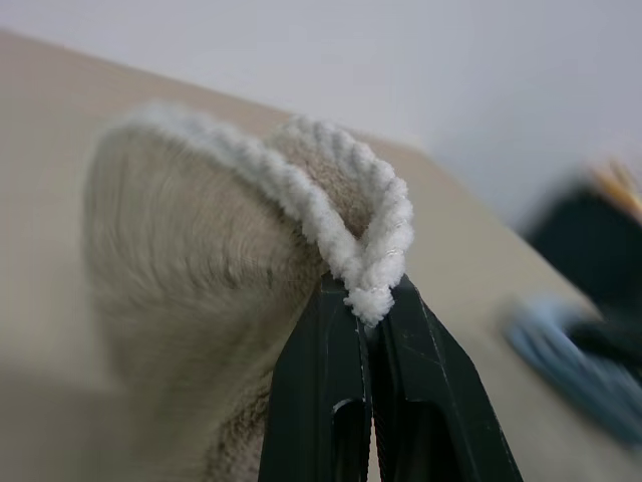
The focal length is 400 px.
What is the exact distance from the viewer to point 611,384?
0.368m

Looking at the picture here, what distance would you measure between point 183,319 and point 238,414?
0.035 metres

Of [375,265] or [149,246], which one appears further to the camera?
[149,246]

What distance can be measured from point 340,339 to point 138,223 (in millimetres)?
74

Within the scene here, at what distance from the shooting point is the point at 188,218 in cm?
10.6

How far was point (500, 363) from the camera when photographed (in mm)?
381

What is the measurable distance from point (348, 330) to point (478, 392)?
0.023 m

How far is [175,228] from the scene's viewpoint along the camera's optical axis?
0.351 ft

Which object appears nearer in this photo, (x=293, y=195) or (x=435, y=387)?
(x=435, y=387)

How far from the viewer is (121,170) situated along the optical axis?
0.111 m

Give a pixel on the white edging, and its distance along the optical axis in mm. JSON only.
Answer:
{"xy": [372, 262], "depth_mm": 78}

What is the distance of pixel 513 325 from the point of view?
0.419 meters

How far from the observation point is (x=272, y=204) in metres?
0.099

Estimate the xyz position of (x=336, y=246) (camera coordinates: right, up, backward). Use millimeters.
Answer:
(3, -1, -83)

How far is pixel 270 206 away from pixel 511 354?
1.266 feet

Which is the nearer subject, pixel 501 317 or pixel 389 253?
pixel 389 253

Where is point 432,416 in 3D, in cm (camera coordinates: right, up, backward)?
(1.7, -2.7, -6.0)

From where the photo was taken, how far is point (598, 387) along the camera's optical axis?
0.373 m
